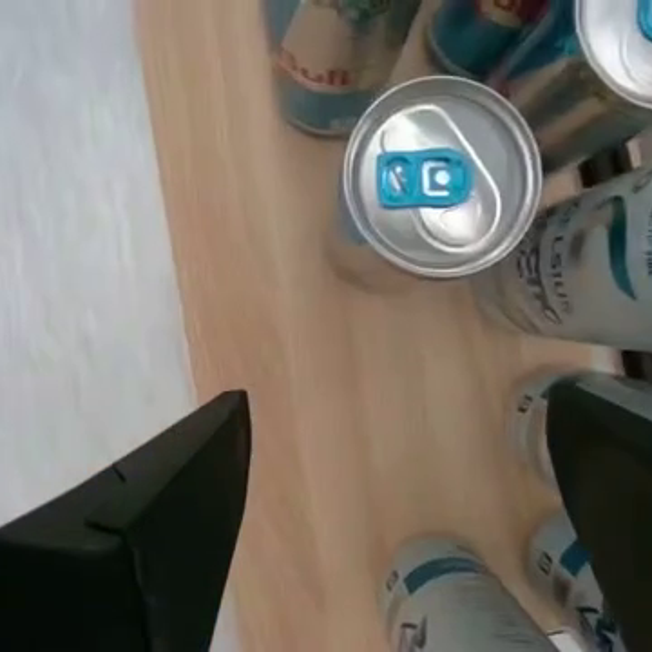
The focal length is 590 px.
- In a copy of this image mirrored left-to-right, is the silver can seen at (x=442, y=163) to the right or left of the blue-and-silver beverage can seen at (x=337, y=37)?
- left
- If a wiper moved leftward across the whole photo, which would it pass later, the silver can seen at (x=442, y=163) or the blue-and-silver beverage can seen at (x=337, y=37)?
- the blue-and-silver beverage can
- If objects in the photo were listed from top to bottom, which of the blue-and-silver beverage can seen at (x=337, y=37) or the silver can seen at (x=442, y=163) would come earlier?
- the blue-and-silver beverage can
